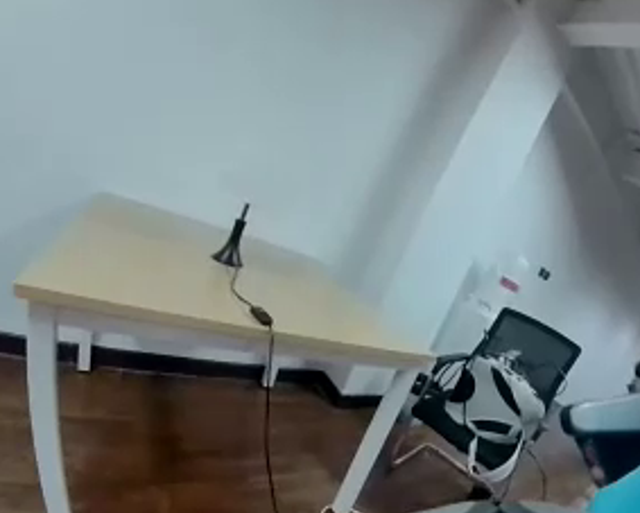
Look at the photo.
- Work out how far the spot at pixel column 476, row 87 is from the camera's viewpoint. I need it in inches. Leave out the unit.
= 74.0
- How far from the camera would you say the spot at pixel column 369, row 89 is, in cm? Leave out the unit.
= 171.9
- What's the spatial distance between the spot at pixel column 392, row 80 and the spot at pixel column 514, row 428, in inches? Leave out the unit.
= 69.5
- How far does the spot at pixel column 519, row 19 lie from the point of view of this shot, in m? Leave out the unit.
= 1.805
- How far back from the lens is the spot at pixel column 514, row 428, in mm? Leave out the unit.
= 988
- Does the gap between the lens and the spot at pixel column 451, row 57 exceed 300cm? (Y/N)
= N
